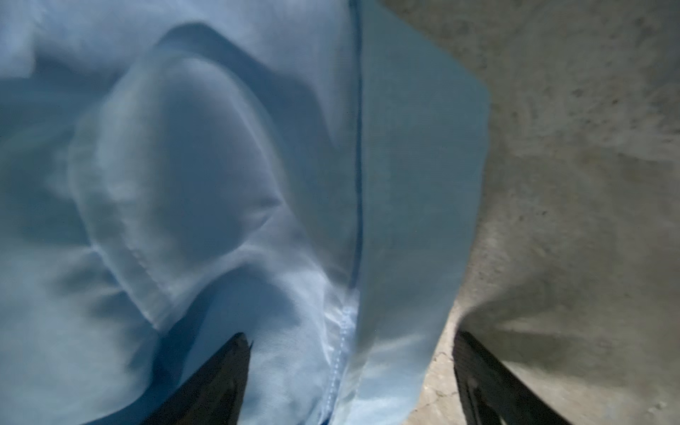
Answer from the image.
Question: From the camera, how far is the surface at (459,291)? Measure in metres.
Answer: About 0.090 m.

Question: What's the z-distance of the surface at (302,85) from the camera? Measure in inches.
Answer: About 2.8 in.

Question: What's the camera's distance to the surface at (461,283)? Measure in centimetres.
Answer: About 8.8 cm.

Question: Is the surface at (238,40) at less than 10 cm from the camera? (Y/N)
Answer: Y.

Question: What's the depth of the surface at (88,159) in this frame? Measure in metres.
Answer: About 0.073 m.

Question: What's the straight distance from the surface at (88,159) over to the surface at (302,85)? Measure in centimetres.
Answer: About 6.9 cm.

